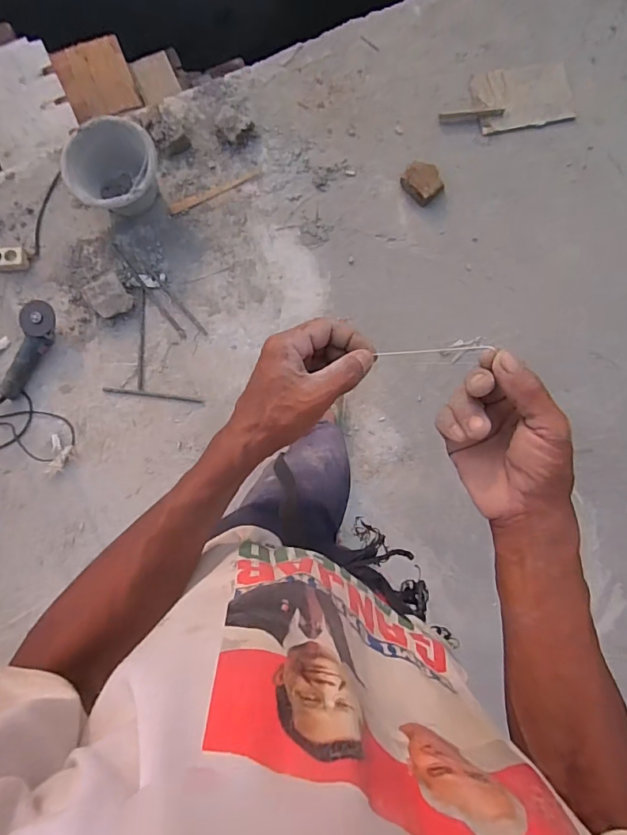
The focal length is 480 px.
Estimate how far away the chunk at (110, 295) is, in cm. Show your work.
Edges: (98, 277), (125, 313)
Real size ≈ 13.1 cm
Size in pixels = √((125 - 98)² + (313 - 277)²) = 45 px
Depth = focal length · real size / size in pixels = 480 · 13.1 / 45 = 139.7 cm
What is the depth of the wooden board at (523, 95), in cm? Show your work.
Edges: (473, 102), (569, 85)
Real size ≈ 30.4 cm
Size in pixels = √((569 - 473)² + (102 - 85)²) = 97 px
Depth = focal length · real size / size in pixels = 480 · 30.4 / 97 = 150.4 cm
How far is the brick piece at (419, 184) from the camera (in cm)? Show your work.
Edges: (408, 165), (436, 197)
Real size ≈ 12.7 cm
Size in pixels = √((436 - 408)² + (197 - 165)²) = 43 px
Depth = focal length · real size / size in pixels = 480 · 12.7 / 43 = 141.8 cm
